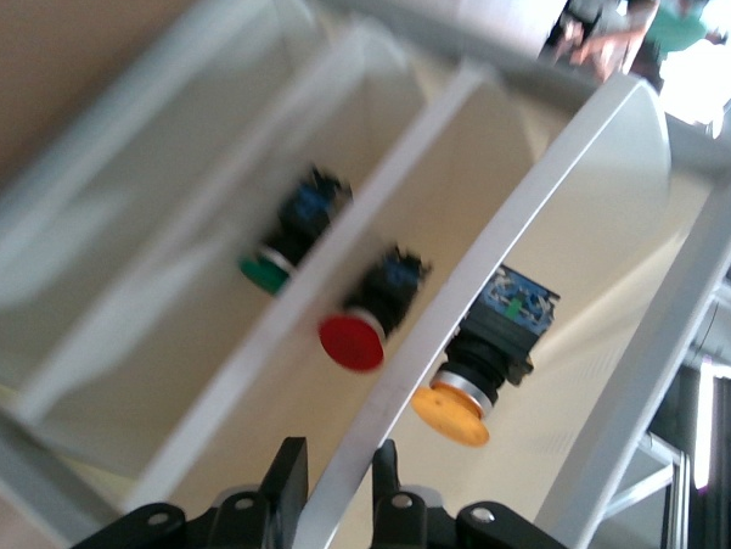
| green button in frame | Yes. |
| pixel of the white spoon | Not found. |
